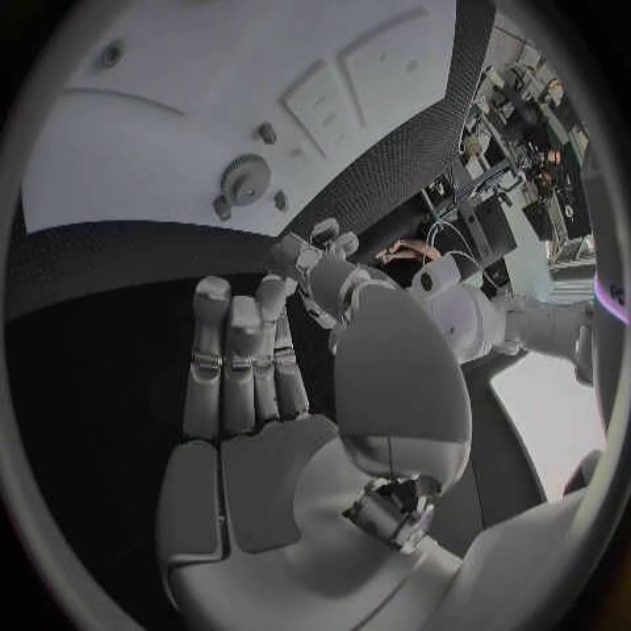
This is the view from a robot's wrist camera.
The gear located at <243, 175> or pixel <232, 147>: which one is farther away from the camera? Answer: The gear located at <243, 175>.
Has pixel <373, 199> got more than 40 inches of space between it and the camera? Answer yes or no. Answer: No.
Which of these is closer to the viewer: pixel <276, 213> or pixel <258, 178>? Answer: Pixel <258, 178>.
